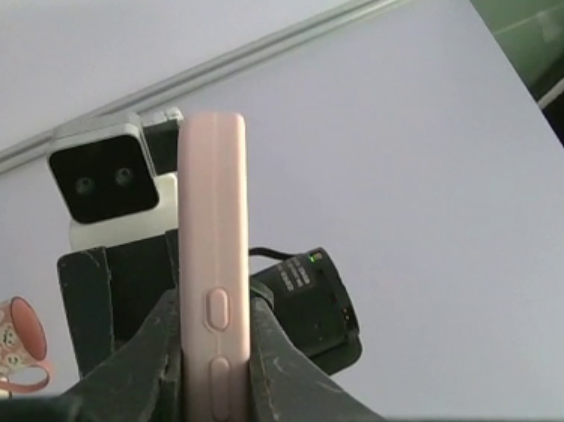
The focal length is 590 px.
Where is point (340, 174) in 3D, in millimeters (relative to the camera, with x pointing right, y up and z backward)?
(91, 57, -945)

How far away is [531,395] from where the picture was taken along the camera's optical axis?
0.86 meters

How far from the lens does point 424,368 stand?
0.87m

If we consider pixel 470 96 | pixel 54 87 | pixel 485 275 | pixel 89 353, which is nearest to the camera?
pixel 89 353

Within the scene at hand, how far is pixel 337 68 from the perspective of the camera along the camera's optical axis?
3.243 ft

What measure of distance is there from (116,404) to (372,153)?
90.0 centimetres

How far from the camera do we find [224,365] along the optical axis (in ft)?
0.32

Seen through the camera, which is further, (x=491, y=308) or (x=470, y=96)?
(x=470, y=96)

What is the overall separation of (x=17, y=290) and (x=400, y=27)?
2.498ft

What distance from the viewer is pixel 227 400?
96mm

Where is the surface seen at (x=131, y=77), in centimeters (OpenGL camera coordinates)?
(-23.9, 21.2, -91.9)

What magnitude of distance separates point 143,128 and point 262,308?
0.501 feet

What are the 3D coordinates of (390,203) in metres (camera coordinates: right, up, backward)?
(0.166, 0.011, -0.933)

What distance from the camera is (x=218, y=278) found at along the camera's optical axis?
0.326 feet

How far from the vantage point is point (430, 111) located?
0.97 metres

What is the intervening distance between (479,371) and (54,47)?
75.2 centimetres

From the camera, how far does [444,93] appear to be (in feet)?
3.20

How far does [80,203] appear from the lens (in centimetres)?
25.9

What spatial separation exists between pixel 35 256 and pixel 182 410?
0.91 meters

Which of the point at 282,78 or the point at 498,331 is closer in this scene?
the point at 498,331

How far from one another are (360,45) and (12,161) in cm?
60.8

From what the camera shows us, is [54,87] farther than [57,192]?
No

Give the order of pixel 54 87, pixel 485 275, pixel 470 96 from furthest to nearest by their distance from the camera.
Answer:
pixel 470 96
pixel 485 275
pixel 54 87
